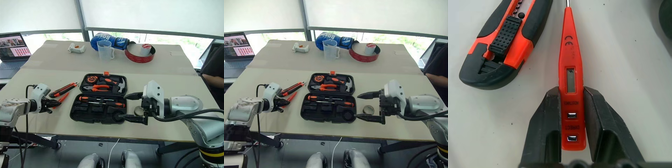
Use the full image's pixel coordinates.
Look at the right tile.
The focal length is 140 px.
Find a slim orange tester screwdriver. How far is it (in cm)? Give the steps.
Pixel: (569, 70)
Endpoints: (558, 75), (582, 75)
Apparent span = 582 − 558 = 24 px
Physical span ≈ 1.6 cm
Depth = focal length × physical span / apparent span = 140 × 1.6 / 24 = 9.3 cm
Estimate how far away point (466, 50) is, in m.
0.107
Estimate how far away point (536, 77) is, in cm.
10.3
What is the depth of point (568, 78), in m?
0.092
